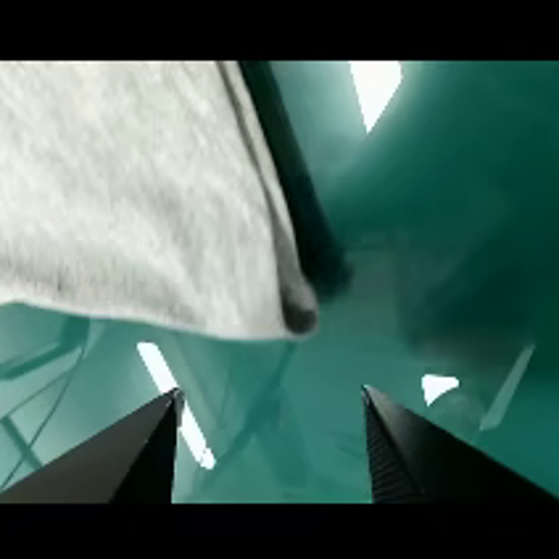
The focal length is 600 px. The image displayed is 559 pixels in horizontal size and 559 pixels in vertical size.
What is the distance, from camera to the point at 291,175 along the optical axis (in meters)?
0.158

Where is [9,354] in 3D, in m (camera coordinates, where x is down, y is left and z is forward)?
(0.037, 0.132, 0.286)

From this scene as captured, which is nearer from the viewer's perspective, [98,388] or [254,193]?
[254,193]

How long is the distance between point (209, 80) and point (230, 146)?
0.65 inches

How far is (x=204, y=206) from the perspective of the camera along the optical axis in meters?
0.167

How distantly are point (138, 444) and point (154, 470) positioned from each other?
15 millimetres

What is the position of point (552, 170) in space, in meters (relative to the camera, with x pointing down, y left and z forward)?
(-0.023, -0.056, 0.132)

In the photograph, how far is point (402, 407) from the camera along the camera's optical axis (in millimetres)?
149

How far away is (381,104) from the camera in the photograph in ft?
0.453

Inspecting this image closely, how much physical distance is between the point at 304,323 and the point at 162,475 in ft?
0.193

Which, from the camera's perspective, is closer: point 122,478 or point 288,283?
point 122,478

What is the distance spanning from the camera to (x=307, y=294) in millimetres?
171

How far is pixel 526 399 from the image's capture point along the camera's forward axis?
6.62 inches

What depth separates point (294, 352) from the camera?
19.6 centimetres

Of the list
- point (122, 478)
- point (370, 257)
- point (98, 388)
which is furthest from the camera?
point (98, 388)

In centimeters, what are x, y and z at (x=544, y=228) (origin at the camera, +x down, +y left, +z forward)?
(-1.1, -5.8, 13.9)

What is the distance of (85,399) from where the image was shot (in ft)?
0.910

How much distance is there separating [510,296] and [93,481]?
10.6 cm

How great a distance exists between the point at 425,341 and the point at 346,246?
0.035 m

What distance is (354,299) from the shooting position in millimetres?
172

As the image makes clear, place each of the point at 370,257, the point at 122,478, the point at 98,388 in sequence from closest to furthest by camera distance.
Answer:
the point at 122,478 → the point at 370,257 → the point at 98,388

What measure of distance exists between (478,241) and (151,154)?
8.7cm
